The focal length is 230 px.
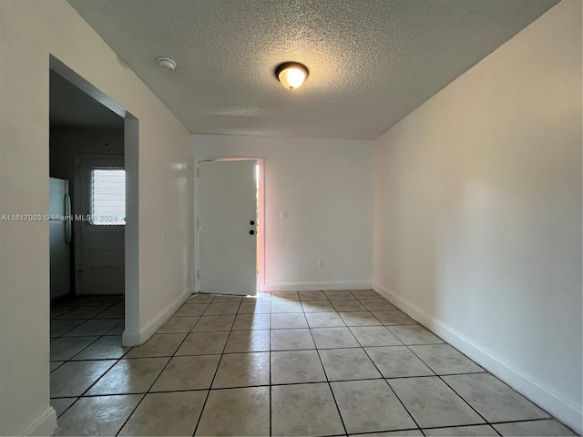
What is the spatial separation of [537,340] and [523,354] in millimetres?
153

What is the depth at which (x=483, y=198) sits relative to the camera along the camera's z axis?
170cm

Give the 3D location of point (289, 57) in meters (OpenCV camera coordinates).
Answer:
(-0.02, -1.16, 1.66)

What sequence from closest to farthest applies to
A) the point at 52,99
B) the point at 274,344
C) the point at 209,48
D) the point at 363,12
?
1. the point at 363,12
2. the point at 209,48
3. the point at 274,344
4. the point at 52,99

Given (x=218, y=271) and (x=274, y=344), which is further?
(x=218, y=271)

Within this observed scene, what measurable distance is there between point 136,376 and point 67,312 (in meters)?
1.83

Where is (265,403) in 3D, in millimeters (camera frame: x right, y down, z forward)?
(-151, 1081, 1350)

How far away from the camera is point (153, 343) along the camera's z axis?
1998 mm

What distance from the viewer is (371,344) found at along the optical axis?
1.99m

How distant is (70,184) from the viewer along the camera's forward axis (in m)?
3.16

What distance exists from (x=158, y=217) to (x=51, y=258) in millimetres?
1786

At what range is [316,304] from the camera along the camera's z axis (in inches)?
114

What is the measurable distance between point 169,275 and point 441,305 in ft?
9.06

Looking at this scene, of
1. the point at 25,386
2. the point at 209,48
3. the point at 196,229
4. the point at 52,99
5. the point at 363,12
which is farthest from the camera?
the point at 196,229

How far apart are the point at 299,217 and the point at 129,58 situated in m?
2.46

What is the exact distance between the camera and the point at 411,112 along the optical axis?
8.36 feet

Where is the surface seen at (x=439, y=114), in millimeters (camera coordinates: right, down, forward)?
(1363, -961, 2131)

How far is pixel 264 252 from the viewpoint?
3.40m

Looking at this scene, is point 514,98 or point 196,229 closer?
point 514,98

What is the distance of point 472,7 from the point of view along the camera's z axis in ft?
4.15

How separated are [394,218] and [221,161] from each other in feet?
8.11

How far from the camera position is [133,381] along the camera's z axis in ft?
5.03
